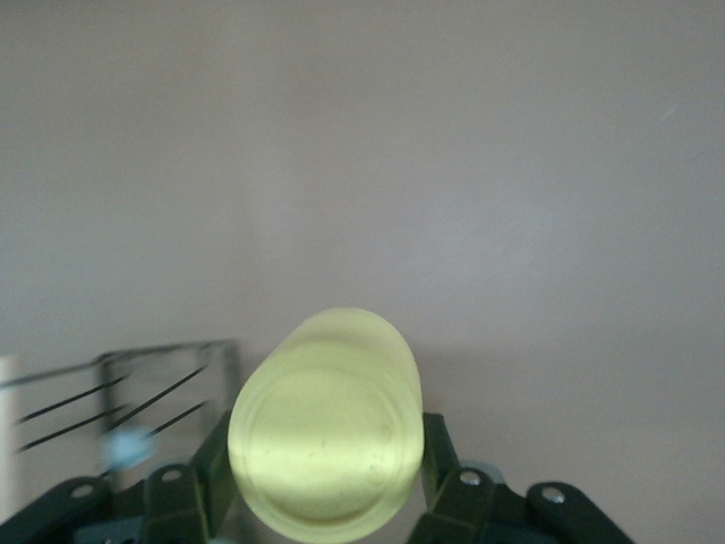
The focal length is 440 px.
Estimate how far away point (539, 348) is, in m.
0.373
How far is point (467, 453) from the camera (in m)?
0.376
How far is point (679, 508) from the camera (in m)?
0.354
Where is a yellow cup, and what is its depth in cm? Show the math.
Location: (325, 425)
Endpoints: (229, 426), (421, 426)
Apparent size = 421 - 229 = 192 px
Real size ≈ 5.7 cm
Distance = focal length × real size / apparent size = 440 × 5.7 / 192 = 13.1 cm
